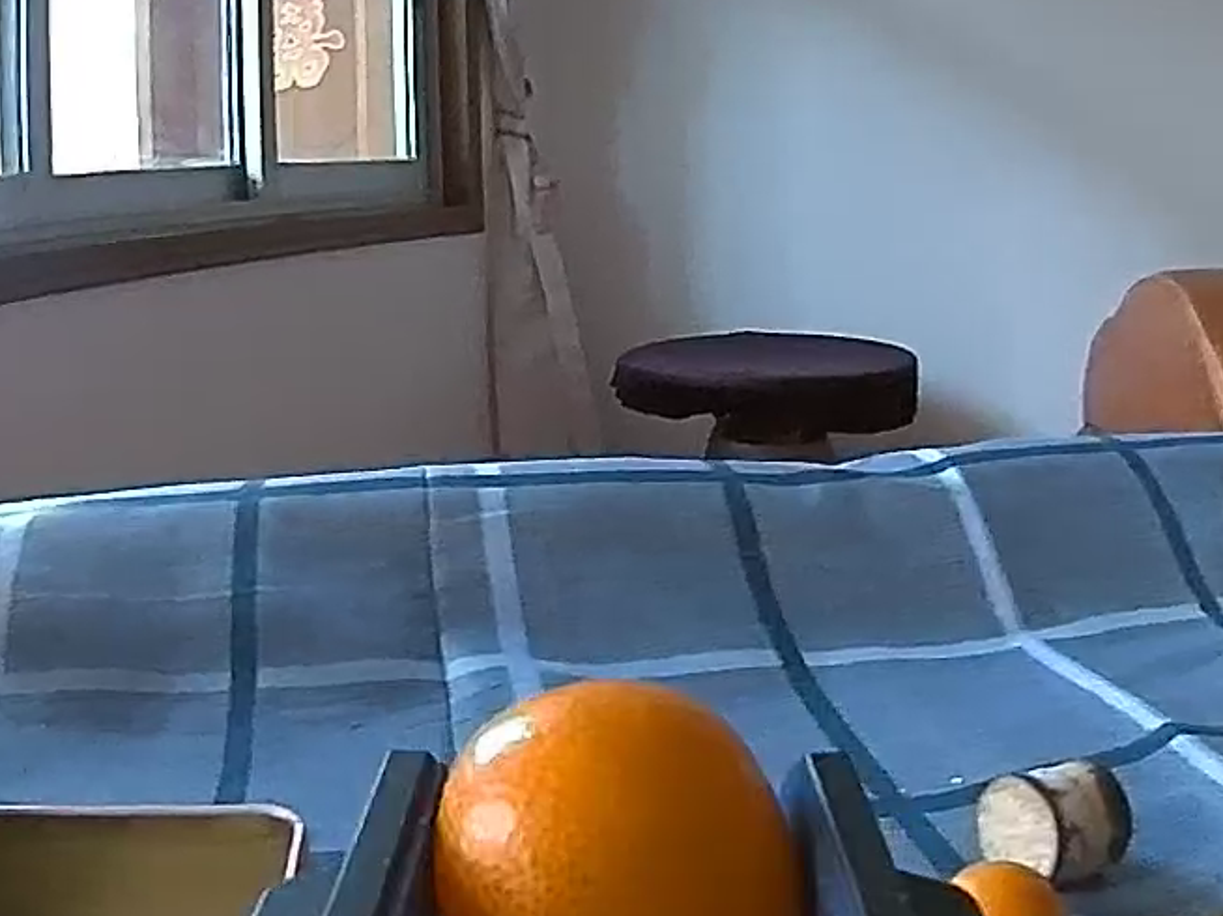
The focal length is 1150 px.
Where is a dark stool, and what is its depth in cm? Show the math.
Position in the image: (776, 391)
Endpoints: (616, 395), (917, 395)
Span in the image = 917 - 616 = 301 px
Real span ≈ 59.0 cm
Depth = focal length · real span / span in the image = 1150 · 59.0 / 301 = 225.4 cm
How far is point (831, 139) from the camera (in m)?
2.54
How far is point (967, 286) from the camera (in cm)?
252.3
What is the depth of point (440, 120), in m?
2.40
